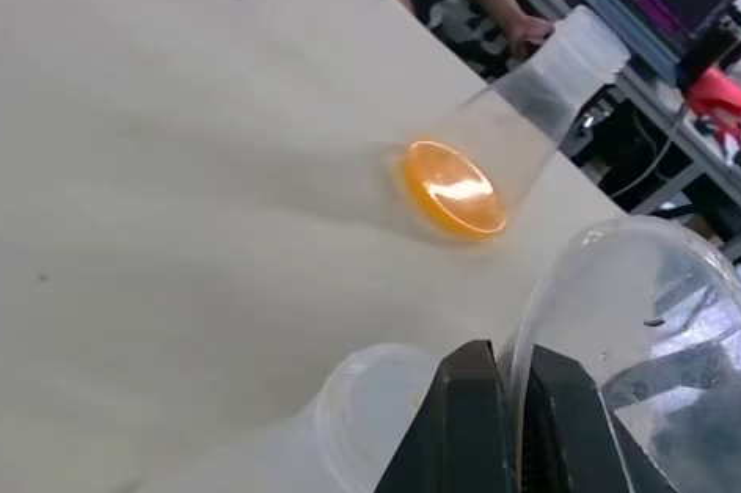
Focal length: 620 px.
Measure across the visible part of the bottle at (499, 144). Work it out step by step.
Physical span ≈ 17.2 cm
Opposite edges: (426, 217), (612, 32)
Apparent span = sqrt((612 - 426)^2 + (217 - 32)^2) = 262 px
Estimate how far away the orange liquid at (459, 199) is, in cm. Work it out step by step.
Physical span ≈ 9.2 cm
Opposite edges: (408, 148), (495, 235)
Apparent span = sqrt((495 - 408)^2 + (235 - 148)^2) = 123 px
Distance = focal length * physical span / apparent span = 620 * 9.2 / 123 = 46.4 cm
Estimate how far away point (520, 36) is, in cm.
107.7
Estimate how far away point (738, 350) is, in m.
0.14
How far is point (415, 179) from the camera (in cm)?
45.0
